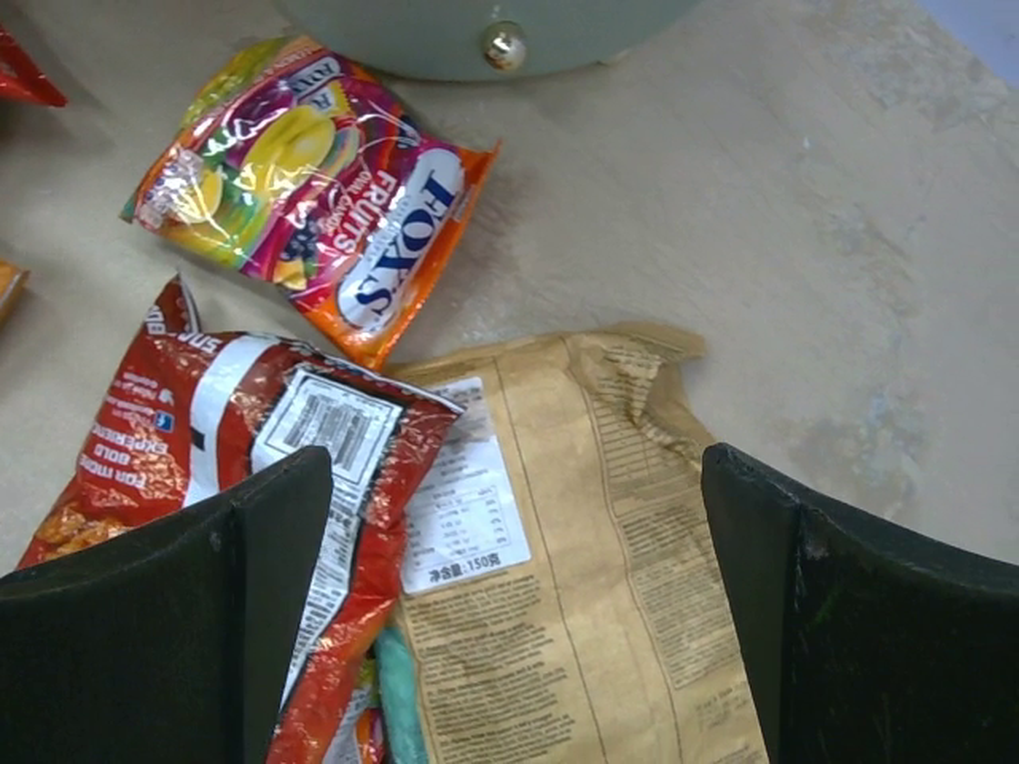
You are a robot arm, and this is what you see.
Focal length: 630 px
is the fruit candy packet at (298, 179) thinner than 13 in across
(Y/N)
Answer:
Y.
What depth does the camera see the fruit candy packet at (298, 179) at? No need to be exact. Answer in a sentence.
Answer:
The depth is 12 in.
